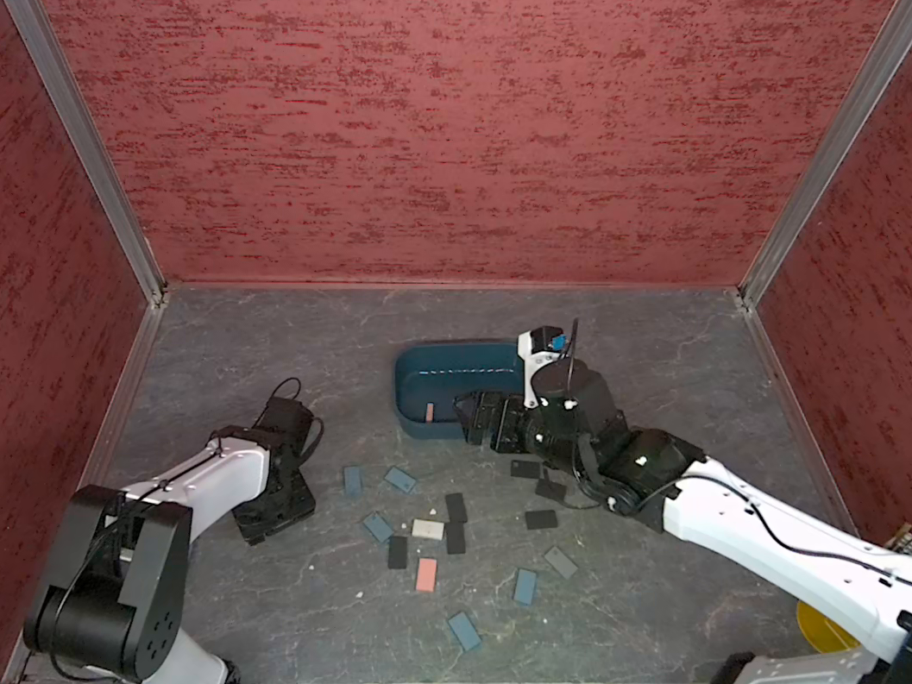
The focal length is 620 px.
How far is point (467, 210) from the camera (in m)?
1.12
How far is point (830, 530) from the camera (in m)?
0.48
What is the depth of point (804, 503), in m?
0.95
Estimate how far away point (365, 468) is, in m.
0.98
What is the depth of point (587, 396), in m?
0.57
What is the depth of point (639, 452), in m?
0.57
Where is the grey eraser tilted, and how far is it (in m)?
(554, 556), 0.891 m
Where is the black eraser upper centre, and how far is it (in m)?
(455, 502), 0.948 m
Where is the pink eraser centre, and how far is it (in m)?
(427, 567), 0.881 m
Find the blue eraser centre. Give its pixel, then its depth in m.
(378, 528), 0.917 m
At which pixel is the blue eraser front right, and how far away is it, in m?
(526, 581), 0.866 m
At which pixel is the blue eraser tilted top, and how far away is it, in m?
(399, 478), 0.969 m
